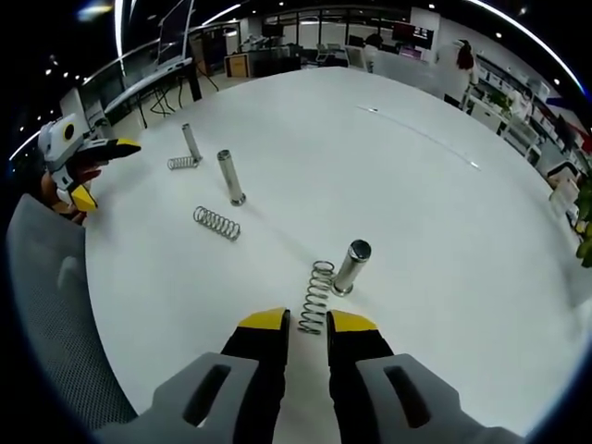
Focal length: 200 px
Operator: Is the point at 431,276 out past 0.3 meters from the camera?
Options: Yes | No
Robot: No
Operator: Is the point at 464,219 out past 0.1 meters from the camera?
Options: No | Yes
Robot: Yes
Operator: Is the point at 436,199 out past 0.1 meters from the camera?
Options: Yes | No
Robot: Yes
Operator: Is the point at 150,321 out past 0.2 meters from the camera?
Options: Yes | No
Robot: No
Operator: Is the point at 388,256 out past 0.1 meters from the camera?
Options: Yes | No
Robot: Yes
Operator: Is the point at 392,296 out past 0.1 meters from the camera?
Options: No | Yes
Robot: Yes
